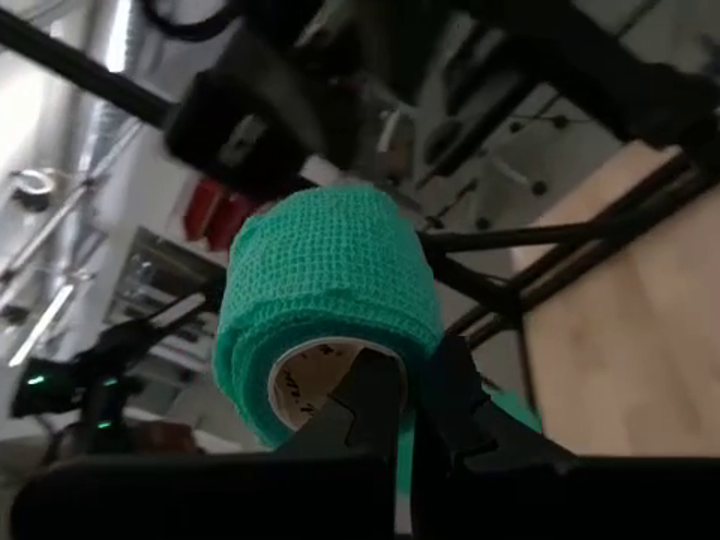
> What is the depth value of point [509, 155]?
Its depth is about 260.1 centimetres.
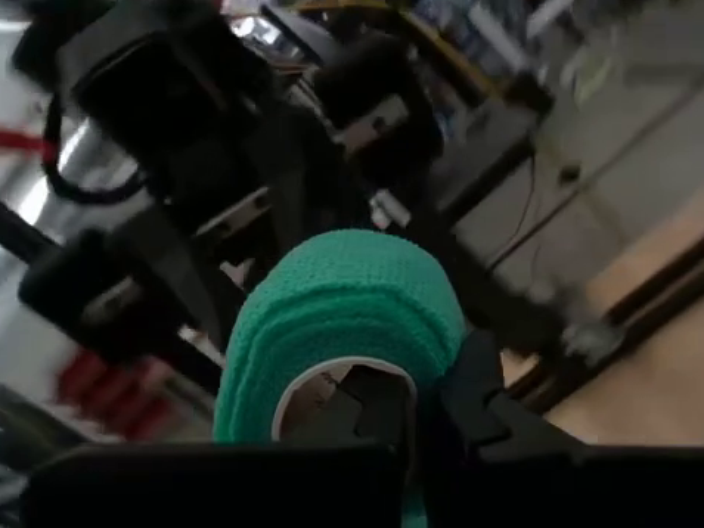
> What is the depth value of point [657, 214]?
Its depth is about 196.5 centimetres.
